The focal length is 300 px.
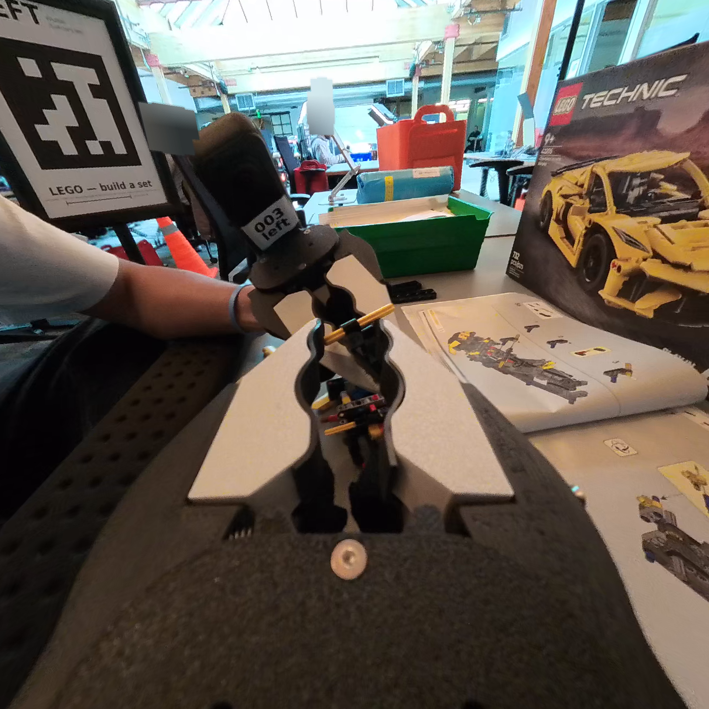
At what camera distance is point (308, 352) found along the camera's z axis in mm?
109

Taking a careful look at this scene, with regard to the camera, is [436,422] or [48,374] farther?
[48,374]

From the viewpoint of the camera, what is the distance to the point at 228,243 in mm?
1286

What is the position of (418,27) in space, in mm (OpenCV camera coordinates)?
(1032, -5305, 4821)

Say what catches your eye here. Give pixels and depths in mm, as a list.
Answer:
- part-built black chassis (359, 413): 256 mm
- open booklet (537, 365): 308 mm
- table (481, 269): 571 mm
- axle (361, 323): 141 mm
- green bin (421, 246): 532 mm
- box (621, 192): 324 mm

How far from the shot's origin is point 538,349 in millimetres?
337

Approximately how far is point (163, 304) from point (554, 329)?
49.0cm

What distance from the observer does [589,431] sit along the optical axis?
0.25m

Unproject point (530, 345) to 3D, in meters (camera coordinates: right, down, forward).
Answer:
(0.206, -0.011, 0.347)

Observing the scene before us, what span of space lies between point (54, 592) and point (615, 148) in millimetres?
597

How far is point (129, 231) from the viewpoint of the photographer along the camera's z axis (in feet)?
1.95

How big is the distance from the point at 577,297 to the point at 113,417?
54.7 cm

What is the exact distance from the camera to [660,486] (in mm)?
206

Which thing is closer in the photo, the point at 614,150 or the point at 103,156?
the point at 614,150

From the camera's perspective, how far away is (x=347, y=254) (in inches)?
8.09

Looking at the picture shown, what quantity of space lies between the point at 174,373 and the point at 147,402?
0.149ft

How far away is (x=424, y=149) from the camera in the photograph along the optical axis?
4.042ft

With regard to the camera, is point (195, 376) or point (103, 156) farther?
point (103, 156)
